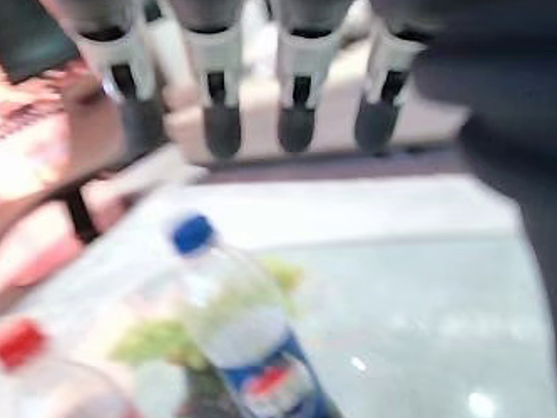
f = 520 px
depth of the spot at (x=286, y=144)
Maybe 16.5 cm.
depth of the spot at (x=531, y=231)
Maybe 9.2 cm.
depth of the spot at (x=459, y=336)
Maybe 47.6 cm.
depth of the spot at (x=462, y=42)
Maybe 7.0 cm.
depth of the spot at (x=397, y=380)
Maybe 45.0 cm.
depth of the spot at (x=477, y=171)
Maybe 7.8 cm.
